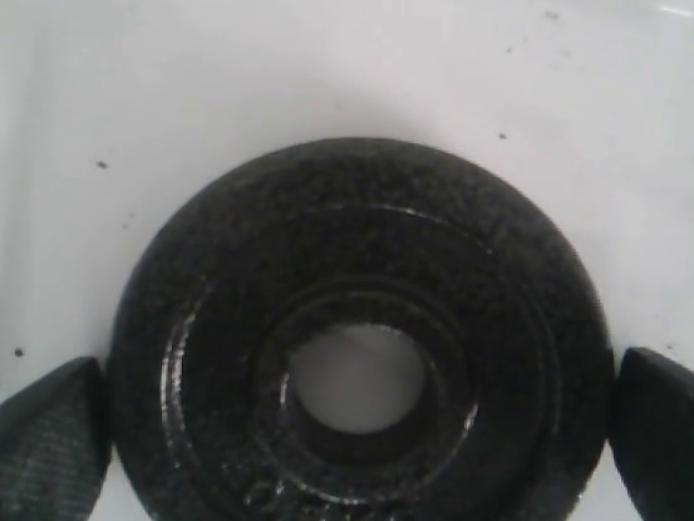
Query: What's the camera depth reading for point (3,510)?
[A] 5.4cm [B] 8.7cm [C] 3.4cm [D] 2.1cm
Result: B
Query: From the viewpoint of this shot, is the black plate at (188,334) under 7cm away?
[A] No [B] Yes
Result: A
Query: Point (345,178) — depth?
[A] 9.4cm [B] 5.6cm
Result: A
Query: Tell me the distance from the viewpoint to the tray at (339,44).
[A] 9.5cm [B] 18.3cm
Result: A
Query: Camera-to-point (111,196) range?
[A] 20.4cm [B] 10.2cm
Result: B
